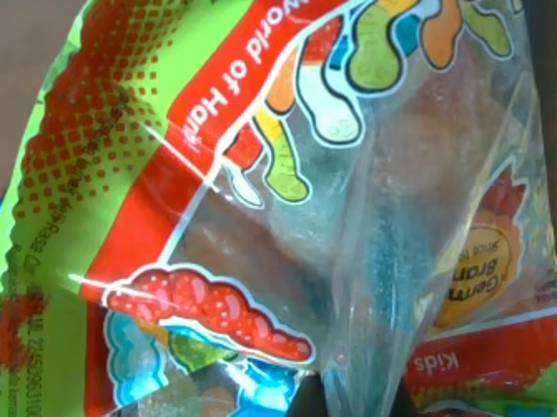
**Which one is farther, camera-wise: the spot at pixel <85, 261> or the spot at pixel <4, 57>?**
spot at pixel <4, 57>

**What's farther from the viewpoint: the spot at pixel <552, 120> or the spot at pixel <4, 138>?**
spot at pixel <4, 138>

**Please report how much more distance separates the camera from the spot at pixel <7, 88> than from the spot at pixel <551, 10>. (Unit: centimetres) Just the number.**
21.1

**The spot at pixel <12, 52> is how far from the camera in centimetres? Just the number.**
49.6

**If I drew a straight line from the spot at pixel <12, 52> to the spot at pixel <4, 138>, how long would it be in centimetres? Just the number.**
7.5

